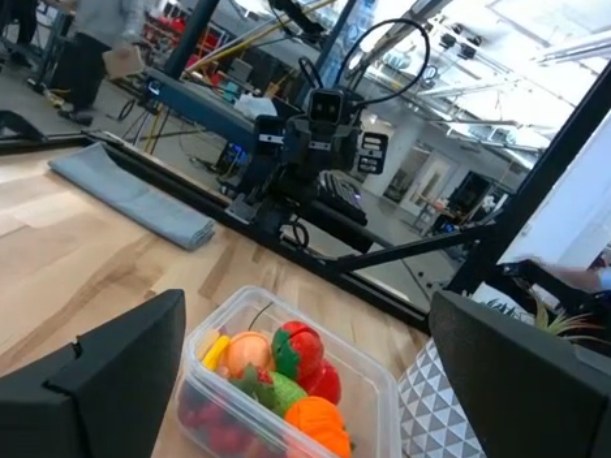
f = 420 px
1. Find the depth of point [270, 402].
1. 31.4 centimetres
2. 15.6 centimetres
1
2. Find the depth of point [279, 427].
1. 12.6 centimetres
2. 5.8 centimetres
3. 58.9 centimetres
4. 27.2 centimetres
4
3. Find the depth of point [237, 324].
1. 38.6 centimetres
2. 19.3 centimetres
1
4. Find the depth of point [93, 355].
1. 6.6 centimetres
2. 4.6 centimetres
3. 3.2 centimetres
1
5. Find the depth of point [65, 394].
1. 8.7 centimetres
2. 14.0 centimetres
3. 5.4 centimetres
3
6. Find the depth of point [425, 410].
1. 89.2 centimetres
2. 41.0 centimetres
2
